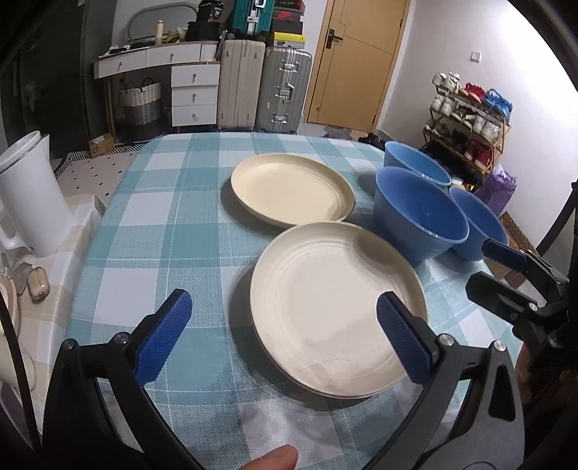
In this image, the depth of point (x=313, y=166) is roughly 0.439 m.
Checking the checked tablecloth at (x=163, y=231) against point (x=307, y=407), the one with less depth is point (x=307, y=407).
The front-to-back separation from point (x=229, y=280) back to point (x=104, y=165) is 0.949 m.
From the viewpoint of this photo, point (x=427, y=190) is 0.342 m away.
